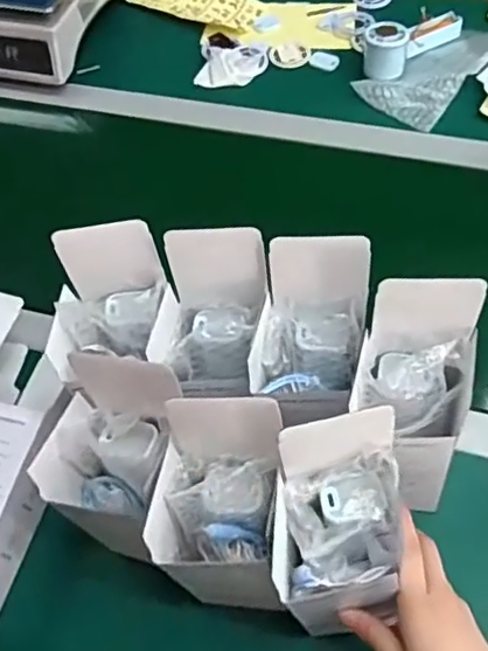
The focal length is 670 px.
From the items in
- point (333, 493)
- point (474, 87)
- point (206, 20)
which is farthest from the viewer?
point (206, 20)

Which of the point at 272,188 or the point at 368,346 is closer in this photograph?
the point at 368,346

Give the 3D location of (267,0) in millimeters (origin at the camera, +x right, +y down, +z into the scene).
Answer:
(38, -510, 1009)

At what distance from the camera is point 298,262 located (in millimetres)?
466

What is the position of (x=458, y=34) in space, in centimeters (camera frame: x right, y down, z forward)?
(29.0, -39.3, 86.7)

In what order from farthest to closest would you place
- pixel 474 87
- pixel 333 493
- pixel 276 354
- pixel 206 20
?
pixel 206 20
pixel 474 87
pixel 276 354
pixel 333 493

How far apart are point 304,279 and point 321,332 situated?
0.169ft

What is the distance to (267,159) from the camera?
812mm

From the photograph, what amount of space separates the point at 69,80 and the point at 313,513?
717mm

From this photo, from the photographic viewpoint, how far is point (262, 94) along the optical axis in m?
0.876

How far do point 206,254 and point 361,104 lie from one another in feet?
1.535

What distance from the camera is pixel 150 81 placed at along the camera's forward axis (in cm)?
90.2

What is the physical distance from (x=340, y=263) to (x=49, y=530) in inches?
13.79

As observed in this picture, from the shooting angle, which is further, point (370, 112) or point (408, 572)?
point (370, 112)

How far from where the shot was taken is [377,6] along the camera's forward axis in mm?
951

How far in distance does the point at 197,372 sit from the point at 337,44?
587 millimetres

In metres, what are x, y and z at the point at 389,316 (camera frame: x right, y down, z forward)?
(0.098, -0.007, 0.454)

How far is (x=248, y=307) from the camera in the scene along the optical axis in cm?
52.0

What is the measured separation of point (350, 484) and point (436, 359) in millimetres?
101

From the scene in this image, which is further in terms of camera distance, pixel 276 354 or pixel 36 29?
pixel 36 29

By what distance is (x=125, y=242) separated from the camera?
489mm

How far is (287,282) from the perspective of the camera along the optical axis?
1.584ft

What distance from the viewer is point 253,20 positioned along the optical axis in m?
0.945
